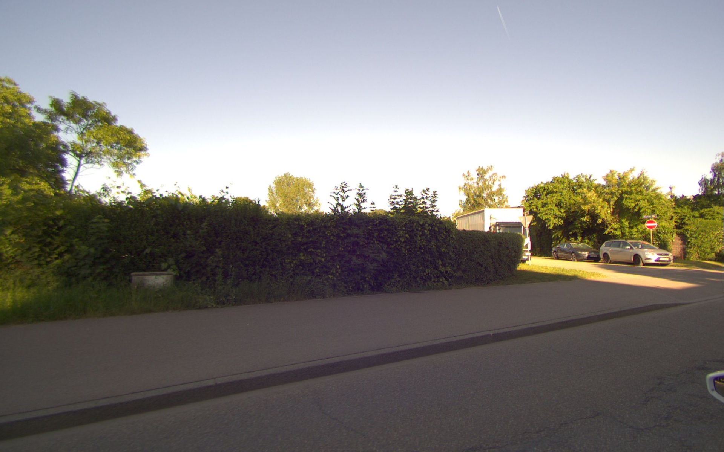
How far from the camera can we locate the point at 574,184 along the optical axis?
1264 inches

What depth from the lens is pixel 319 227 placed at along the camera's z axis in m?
9.21

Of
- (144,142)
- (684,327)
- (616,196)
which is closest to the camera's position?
(684,327)

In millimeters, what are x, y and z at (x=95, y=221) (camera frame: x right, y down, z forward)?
(-5455, -140, 7531)

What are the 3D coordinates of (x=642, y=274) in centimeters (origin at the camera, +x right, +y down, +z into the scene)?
(1121, 178, 1499)

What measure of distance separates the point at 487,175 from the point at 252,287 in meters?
53.1

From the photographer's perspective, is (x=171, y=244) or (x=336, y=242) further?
(x=336, y=242)

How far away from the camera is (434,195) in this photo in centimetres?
1087

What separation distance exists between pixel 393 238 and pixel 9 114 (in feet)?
114

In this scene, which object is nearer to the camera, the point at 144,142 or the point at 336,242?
the point at 336,242

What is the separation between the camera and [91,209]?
7836 mm

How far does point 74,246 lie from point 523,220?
20011 mm

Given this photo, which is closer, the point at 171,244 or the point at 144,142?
the point at 171,244

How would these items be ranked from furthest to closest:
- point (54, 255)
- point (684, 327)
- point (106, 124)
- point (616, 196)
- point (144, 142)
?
point (616, 196) → point (144, 142) → point (106, 124) → point (54, 255) → point (684, 327)

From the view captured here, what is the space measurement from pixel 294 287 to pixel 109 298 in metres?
3.64

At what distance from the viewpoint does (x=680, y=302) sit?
8949 millimetres

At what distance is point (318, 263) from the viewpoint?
9069mm

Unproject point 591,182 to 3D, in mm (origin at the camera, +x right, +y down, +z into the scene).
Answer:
(17964, -3503, 29480)

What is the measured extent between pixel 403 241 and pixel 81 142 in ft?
27.8

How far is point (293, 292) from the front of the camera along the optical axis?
28.4 ft

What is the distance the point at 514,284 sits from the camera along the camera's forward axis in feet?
37.5

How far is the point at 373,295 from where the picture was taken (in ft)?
29.3

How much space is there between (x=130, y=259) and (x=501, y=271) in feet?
37.5
